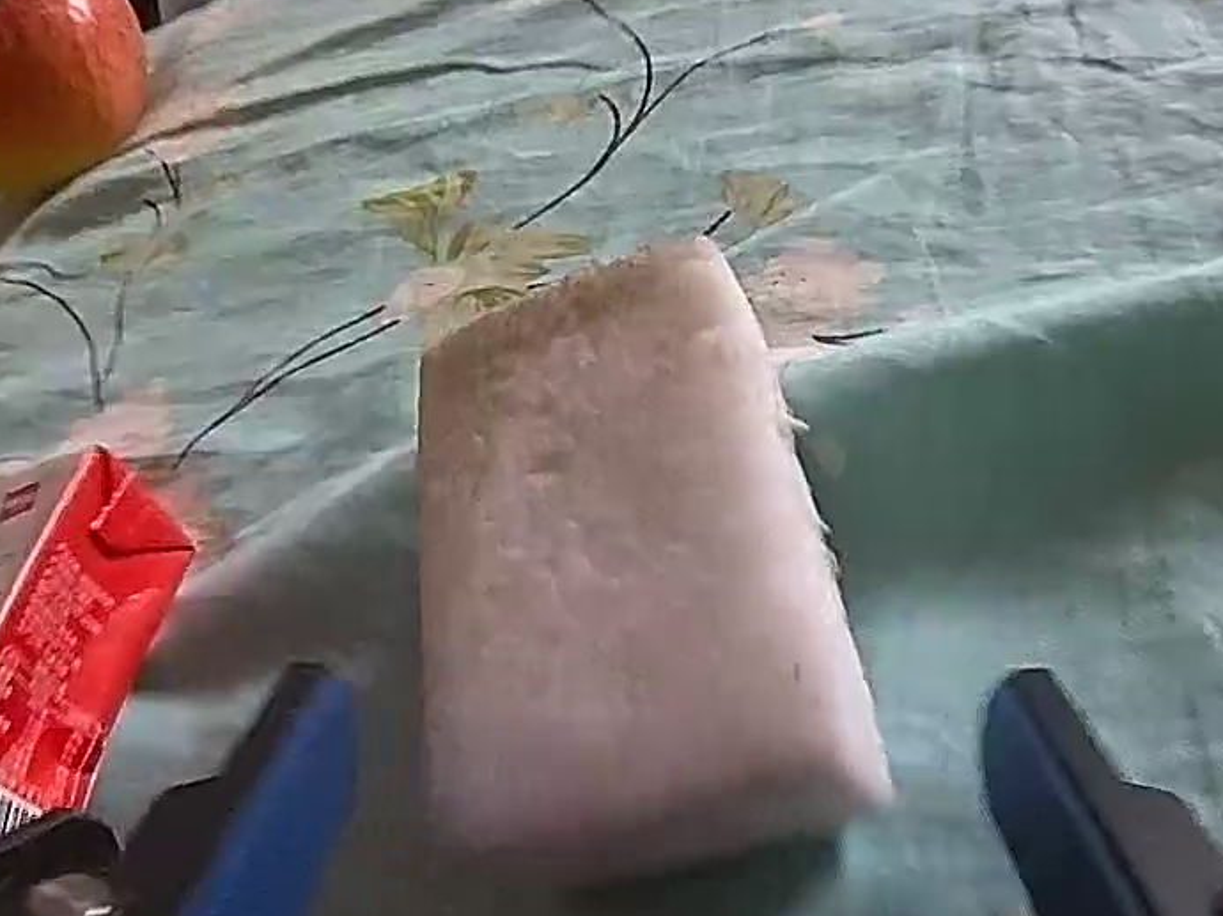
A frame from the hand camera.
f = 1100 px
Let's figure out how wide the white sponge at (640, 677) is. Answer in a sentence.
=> The true width of the white sponge at (640, 677) is 49 millimeters.
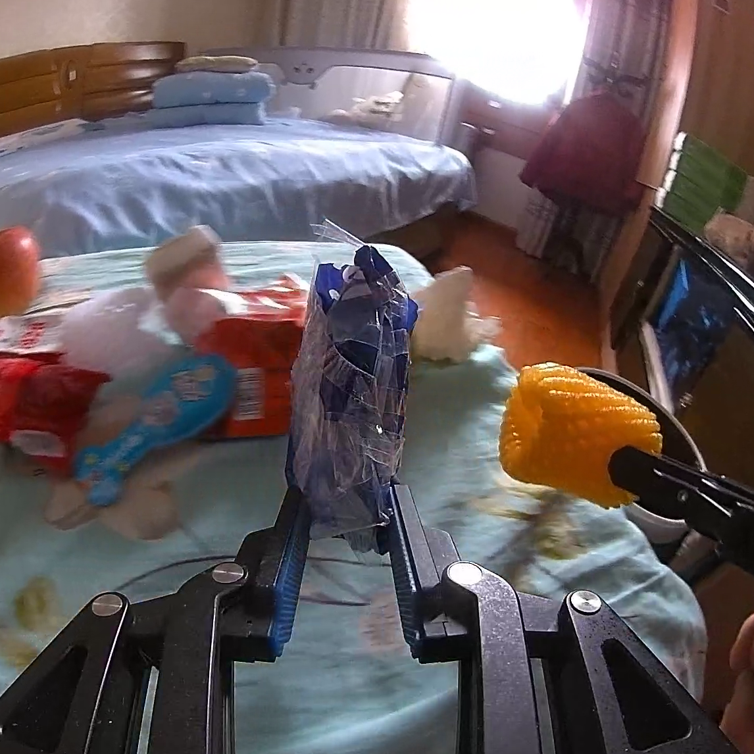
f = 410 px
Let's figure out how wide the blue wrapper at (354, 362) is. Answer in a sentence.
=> The true width of the blue wrapper at (354, 362) is 33 millimeters.
